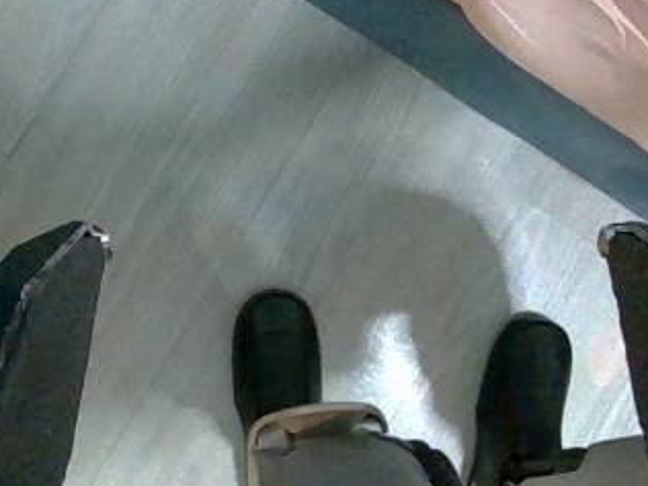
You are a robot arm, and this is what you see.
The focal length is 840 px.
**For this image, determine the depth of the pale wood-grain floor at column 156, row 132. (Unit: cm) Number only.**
62.1

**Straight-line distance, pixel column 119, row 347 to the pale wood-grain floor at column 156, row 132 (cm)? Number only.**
16.6

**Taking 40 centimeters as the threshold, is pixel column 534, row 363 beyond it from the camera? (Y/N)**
Y.

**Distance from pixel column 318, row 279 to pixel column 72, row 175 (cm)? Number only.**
20.3

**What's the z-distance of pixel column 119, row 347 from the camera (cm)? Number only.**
64.0

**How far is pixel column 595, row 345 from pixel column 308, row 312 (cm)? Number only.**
23.0

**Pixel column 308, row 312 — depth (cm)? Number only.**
65.5

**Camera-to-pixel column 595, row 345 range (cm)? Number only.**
67.8

